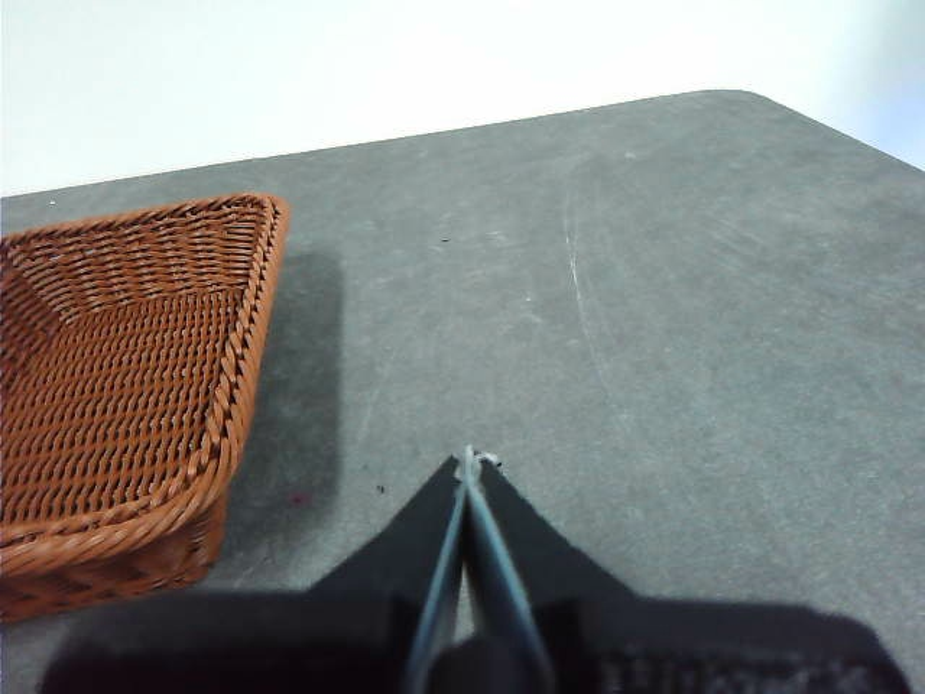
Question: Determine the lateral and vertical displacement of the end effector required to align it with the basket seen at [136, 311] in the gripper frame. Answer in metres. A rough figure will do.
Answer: 0.21 to the left / 0.06 down

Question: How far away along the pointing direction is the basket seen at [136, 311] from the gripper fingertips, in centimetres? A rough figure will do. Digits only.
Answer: 28

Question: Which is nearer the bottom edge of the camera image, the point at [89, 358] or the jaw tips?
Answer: the jaw tips

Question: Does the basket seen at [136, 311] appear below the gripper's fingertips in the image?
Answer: no

